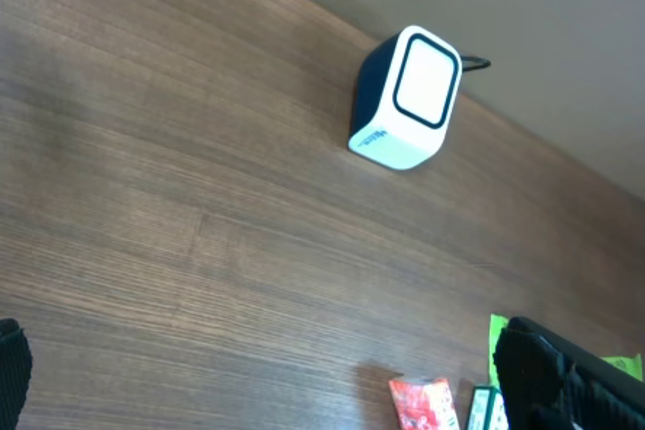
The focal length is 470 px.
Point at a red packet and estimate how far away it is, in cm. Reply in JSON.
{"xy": [424, 403], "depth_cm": 40.0}
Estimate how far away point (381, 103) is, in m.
0.45
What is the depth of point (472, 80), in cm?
61.5
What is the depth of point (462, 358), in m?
0.49
